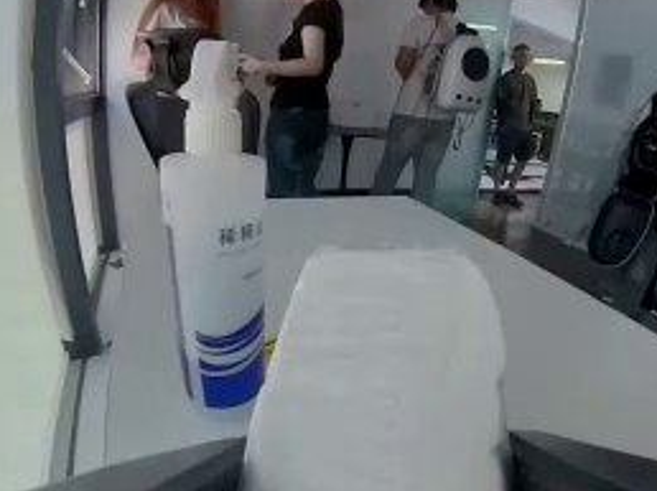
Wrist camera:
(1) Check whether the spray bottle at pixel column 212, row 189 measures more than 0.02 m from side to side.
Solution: Yes
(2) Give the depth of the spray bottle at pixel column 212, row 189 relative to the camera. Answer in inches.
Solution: Estimated at 7.4 in.
